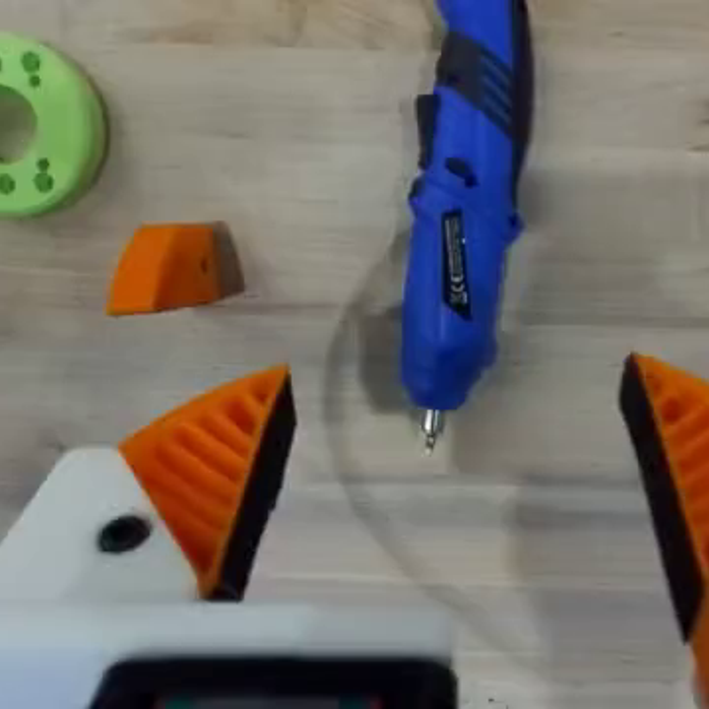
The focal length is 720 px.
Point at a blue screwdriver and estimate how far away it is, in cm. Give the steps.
Position in the image: (475, 115)
Opposite edges: (414, 222), (520, 229)
Size in pixels = √((520 - 414)² + (229 - 222)²) = 106 px
True size ≈ 5.2 cm
Depth = focal length · true size / size in pixels = 720 · 5.2 / 106 = 35.3 cm
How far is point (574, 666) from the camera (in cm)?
40.3
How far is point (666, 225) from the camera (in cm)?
37.5
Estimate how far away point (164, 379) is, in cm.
38.6
